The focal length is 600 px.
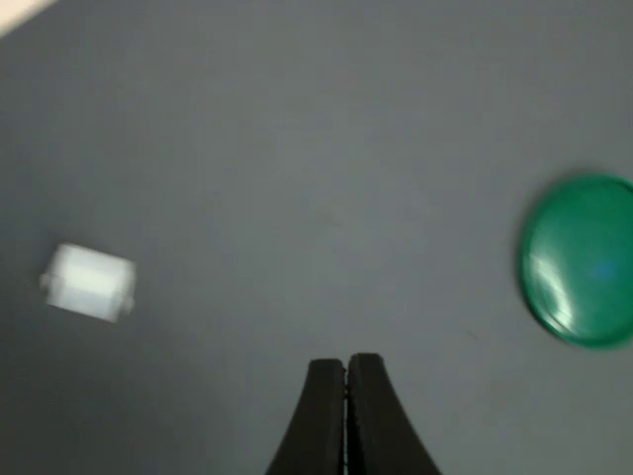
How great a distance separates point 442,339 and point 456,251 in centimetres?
4.4

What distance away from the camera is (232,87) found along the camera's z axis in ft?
0.855

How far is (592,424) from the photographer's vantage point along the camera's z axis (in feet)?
1.057

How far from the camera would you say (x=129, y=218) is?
0.252 meters

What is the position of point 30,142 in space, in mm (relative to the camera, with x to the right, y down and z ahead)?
(-114, -38, 240)

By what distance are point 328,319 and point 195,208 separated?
0.261 feet

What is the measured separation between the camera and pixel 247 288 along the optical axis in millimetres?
268

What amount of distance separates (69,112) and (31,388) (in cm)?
11.3

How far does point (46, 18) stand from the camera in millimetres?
239

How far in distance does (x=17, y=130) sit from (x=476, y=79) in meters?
0.205

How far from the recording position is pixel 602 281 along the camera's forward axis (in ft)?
1.034

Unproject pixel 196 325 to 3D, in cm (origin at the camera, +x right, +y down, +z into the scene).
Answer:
(-5.3, 3.8, 26.3)

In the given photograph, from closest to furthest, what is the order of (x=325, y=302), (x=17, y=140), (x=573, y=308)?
(x=17, y=140) < (x=325, y=302) < (x=573, y=308)

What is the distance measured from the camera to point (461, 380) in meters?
0.300

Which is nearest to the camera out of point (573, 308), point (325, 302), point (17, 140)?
point (17, 140)

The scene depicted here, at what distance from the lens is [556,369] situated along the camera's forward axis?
0.314m

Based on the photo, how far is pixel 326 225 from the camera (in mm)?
276

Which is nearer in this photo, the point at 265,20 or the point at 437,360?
the point at 265,20

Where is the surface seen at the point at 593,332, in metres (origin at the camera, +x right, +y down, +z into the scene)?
(0.144, 0.049, 0.315)

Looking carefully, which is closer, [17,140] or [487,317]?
[17,140]

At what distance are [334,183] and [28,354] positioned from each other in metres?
0.147

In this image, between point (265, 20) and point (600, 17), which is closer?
point (265, 20)

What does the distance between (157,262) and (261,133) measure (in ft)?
0.236
